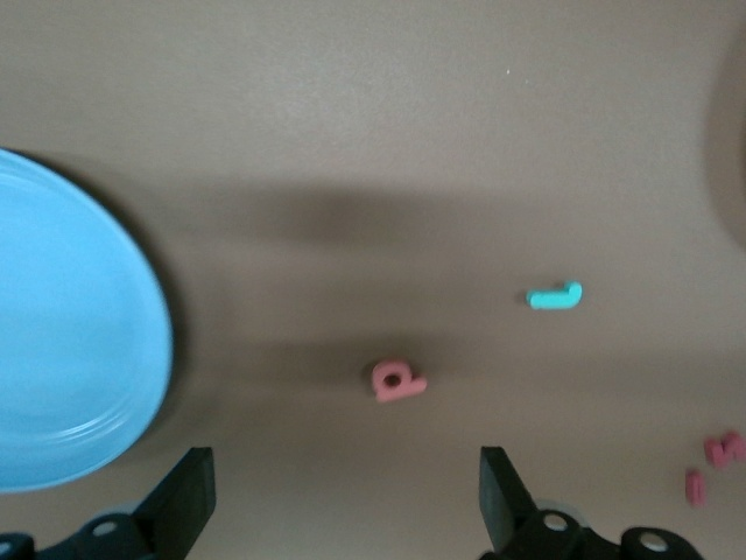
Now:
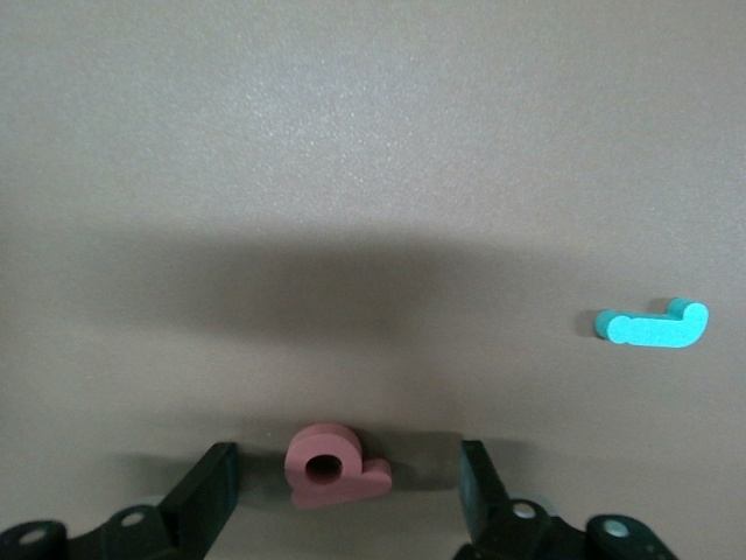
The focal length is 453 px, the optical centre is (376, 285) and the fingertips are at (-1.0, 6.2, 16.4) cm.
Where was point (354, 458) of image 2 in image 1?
[407, 375]
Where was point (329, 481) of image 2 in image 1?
[395, 387]
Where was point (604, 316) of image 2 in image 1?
[529, 293]
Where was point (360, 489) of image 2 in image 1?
[411, 390]
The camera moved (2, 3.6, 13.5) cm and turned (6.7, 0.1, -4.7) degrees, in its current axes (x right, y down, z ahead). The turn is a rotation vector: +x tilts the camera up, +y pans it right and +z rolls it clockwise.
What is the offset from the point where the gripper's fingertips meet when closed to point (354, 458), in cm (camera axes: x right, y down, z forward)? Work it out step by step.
Same point in image 1: (407, 375)
Lens distortion: small
Without the rotation = (407, 375) rotated by (-6.7, -0.1, 4.7) degrees = (397, 434)
Parallax in x = 397 - 354 = 43 px
Pixels from centre = 397 - 376 = 21 px
Depth = (focal length * move right - pixels from centre * move ahead) / parallax = (453 * 2 - 21 * 13.5) / 43 = (906 - 283.5) / 43 = 622.5 / 43 = 14.5 cm
Right of the camera = (x - centre x) * depth / focal length = (354 - 376) * 14.5 / 453 = -0.7 cm
Down from the camera = (y - centre y) * depth / focal length = (458 - 285) * 14.5 / 453 = 5.5 cm
Offset = (right, down, depth) - fingertips = (-0.7, 5.5, 14.5) - (-1.0, 6.2, 16.4) = (0.3, -0.7, -1.9) cm
Would the fingertips close on that exact spot? yes
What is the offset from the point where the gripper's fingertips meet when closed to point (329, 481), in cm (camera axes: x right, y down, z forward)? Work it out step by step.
Same point in image 1: (395, 387)
Lens distortion: small
Without the rotation = (395, 387) rotated by (-6.7, -0.1, 4.7) degrees = (384, 446)
Parallax in x = 384 - 329 = 55 px
Pixels from centre = 384 - 376 = 8 px
Depth = (focal length * move right - pixels from centre * move ahead) / parallax = (453 * 2 - 8 * 13.5) / 55 = (906 - 108) / 55 = 798 / 55 = 14.5 cm
Right of the camera = (x - centre x) * depth / focal length = (329 - 376) * 14.5 / 453 = -1.5 cm
Down from the camera = (y - centre y) * depth / focal length = (481 - 285) * 14.5 / 453 = 6.3 cm
Offset = (right, down, depth) - fingertips = (-1.5, 6.3, 14.5) - (-1.0, 6.2, 16.4) = (-0.5, 0.1, -1.9) cm
Would the fingertips close on that exact spot? yes
